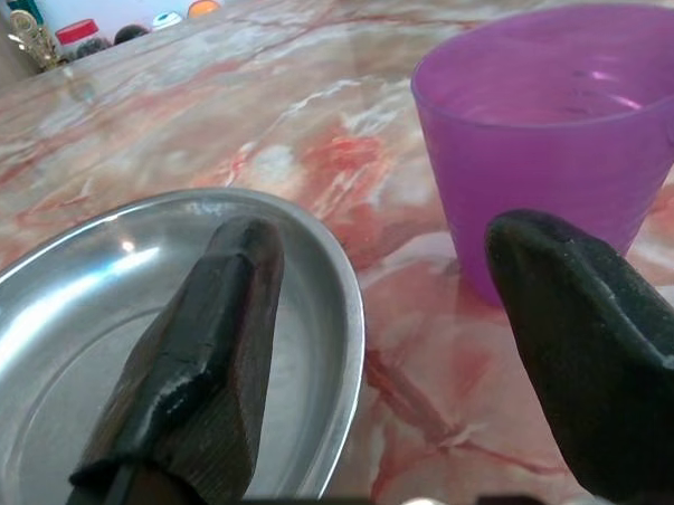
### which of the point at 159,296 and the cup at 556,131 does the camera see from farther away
It would be the point at 159,296.

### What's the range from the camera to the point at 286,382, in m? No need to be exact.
It's about 0.17 meters away.

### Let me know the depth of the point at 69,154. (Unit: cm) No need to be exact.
43 centimeters or so.

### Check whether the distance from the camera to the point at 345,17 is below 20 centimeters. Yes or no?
No.

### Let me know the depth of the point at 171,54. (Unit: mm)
I'd say 629 millimeters.

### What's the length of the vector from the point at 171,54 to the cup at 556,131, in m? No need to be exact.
It comes to 0.65 meters.

